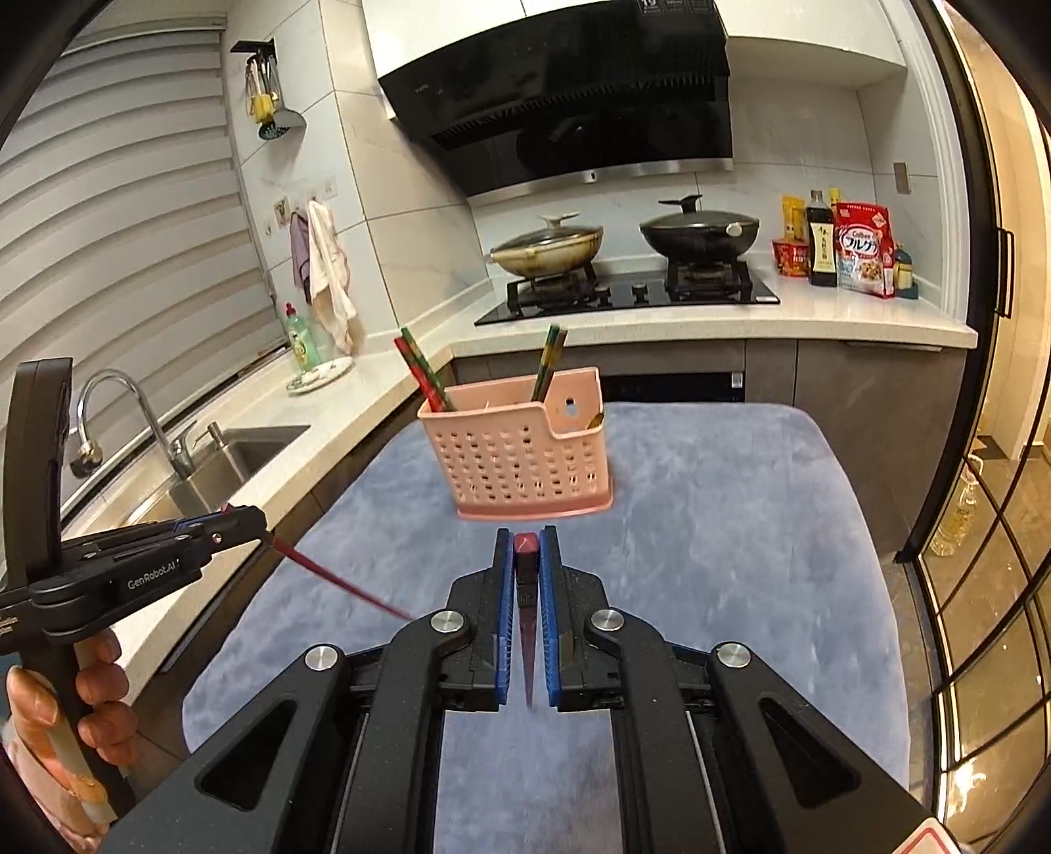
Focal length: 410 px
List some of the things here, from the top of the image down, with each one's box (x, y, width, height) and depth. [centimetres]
- dark soy sauce bottle: [805, 191, 33, 96], 73.2 cm
- black wok with lid: [640, 194, 120, 70], 80.0 cm
- white towel: [307, 200, 50, 155], 97.4 cm
- black gas stove: [476, 261, 304, 65], 107.4 cm
- green dish soap bottle: [285, 302, 36, 70], 107.4 cm
- pink plastic utensil holder: [418, 368, 195, 153], 41.9 cm
- stainless steel sink: [120, 426, 187, 100], 78.4 cm

